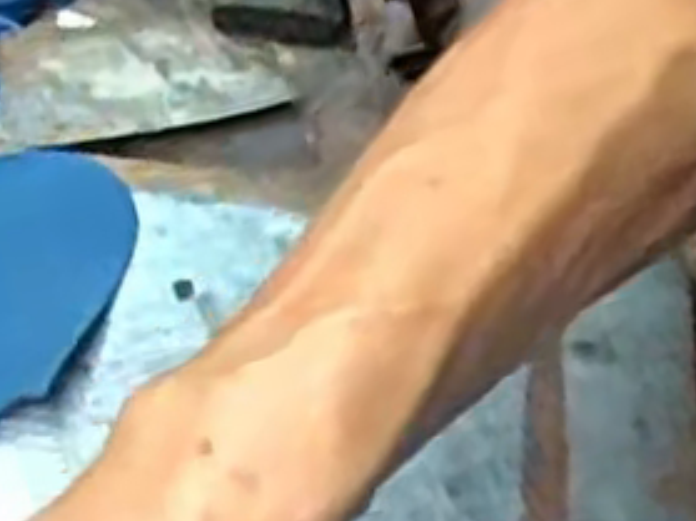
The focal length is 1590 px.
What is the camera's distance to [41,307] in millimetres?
492

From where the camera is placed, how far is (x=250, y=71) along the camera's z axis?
61.0 cm

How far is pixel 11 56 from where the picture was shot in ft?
1.920

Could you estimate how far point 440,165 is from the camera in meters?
0.356

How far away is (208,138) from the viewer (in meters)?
0.588

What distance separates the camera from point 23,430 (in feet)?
1.535

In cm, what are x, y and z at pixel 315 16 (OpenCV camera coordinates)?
(-1.3, -9.7, 63.6)

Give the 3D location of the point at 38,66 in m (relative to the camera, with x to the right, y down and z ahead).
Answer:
(-0.115, -0.073, 0.584)

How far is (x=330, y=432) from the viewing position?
32.0 centimetres

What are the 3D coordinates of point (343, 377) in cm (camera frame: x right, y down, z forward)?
(-0.1, 2.4, 32.3)

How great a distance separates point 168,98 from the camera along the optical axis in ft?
1.926

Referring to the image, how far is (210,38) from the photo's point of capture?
61.9 centimetres
